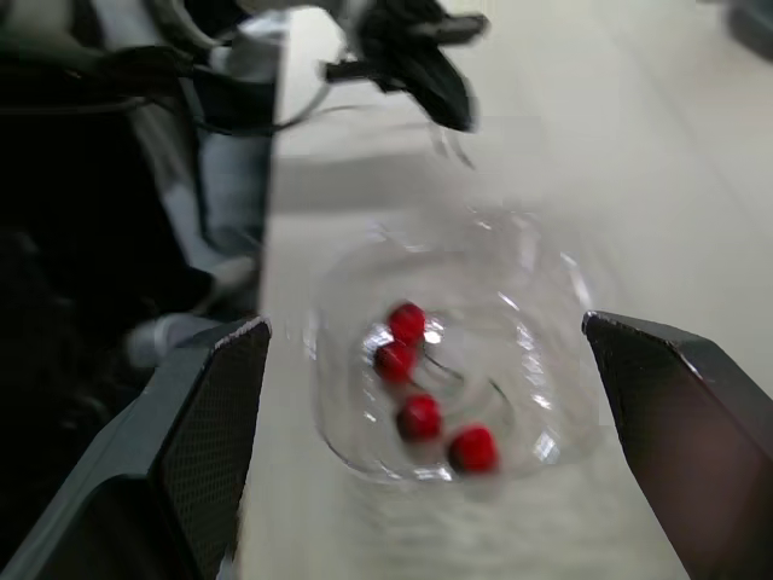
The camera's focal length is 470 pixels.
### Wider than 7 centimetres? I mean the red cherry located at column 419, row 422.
no

